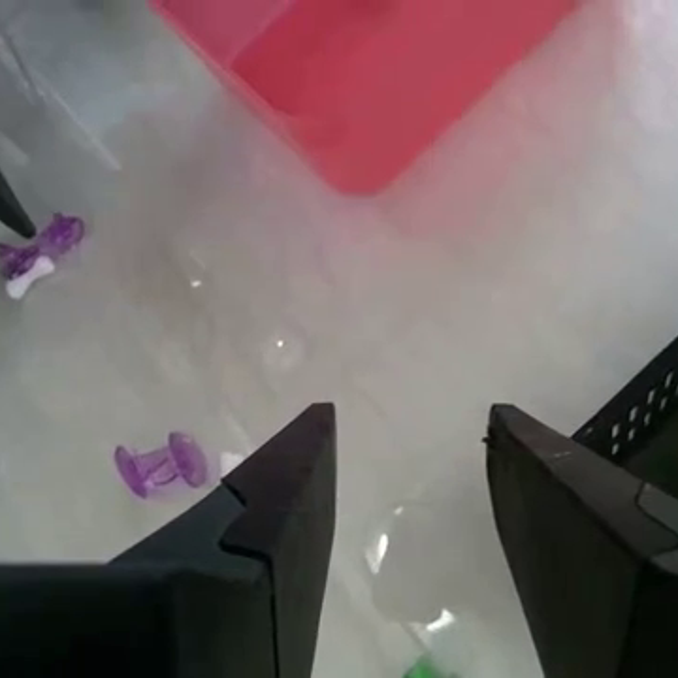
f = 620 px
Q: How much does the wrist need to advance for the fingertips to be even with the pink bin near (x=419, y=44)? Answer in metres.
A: 0.117 m
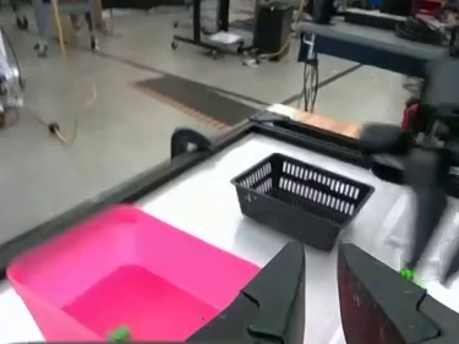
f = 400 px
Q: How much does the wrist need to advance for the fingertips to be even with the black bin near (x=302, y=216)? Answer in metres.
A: 0.323 m
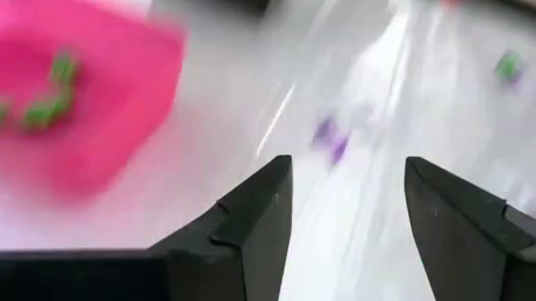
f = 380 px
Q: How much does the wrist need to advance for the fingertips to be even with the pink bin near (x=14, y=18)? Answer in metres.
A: 0.212 m
